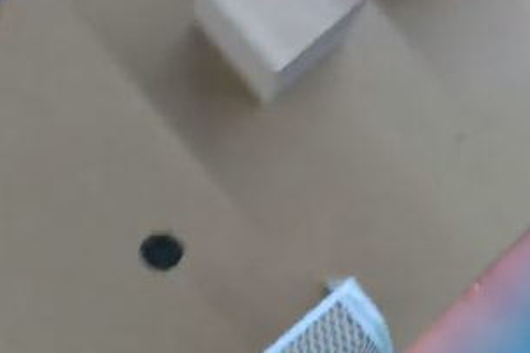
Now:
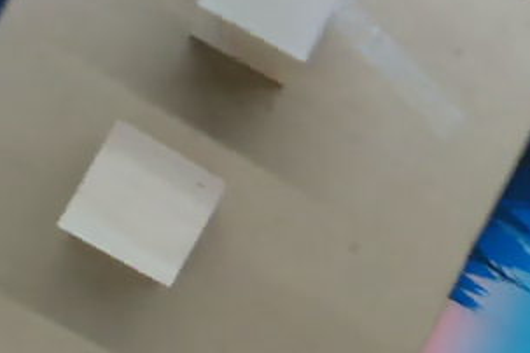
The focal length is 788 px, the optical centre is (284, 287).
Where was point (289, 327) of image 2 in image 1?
[372, 192]
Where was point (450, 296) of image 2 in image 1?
out of view
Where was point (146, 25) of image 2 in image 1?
out of view
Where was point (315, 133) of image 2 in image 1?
[460, 15]
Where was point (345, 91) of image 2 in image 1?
out of view
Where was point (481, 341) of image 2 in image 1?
out of view
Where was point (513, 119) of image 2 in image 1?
out of view
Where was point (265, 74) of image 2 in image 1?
out of view
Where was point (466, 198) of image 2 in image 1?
out of view
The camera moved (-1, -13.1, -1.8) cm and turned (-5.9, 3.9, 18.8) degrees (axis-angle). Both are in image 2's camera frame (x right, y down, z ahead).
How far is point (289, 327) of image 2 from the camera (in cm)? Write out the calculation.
Match in image 1: (372, 192)
Lens distortion: small
Without the rotation = (372, 192) rotated by (5.9, -3.9, -18.8) degrees = (271, 95)
Shift in y = 95 - 327 = -232 px
Pixels from centre = 95 - 287 = -192 px
Depth = (focal length * move down - pixels from centre * move ahead) / shift = (788 * (-13.1) - (-192) * (-1.8)) / (-232) = (-10322.8 - 345.6) / (-232) = -10668.4 / (-232) = 46.0 cm
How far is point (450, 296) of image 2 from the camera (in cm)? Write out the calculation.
Match in image 1: out of view, so can't triangulate
Depth: about 48.0 cm
